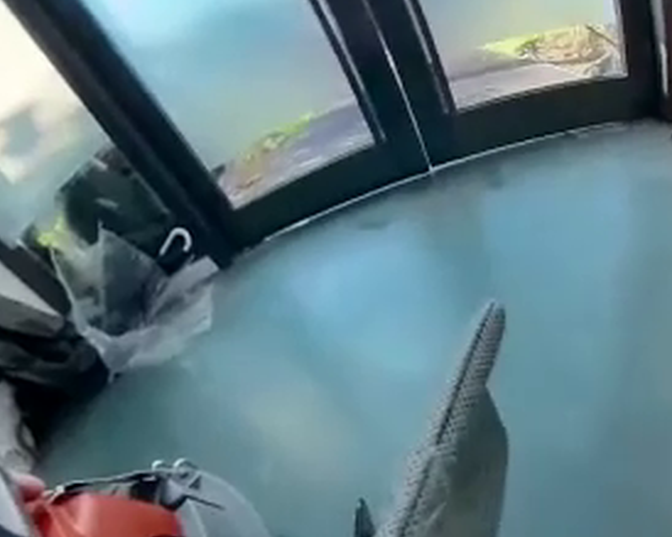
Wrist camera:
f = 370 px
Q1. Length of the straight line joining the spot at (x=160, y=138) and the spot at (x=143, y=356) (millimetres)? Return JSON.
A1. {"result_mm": 763}

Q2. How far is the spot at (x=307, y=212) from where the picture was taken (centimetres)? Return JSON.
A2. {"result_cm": 142.4}

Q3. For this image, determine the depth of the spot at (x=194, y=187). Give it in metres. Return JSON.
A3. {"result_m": 1.425}

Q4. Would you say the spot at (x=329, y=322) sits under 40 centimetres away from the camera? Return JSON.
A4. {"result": false}

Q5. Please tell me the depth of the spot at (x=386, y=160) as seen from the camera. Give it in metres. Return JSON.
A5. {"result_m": 1.303}

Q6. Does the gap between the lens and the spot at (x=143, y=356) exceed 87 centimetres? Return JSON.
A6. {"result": true}

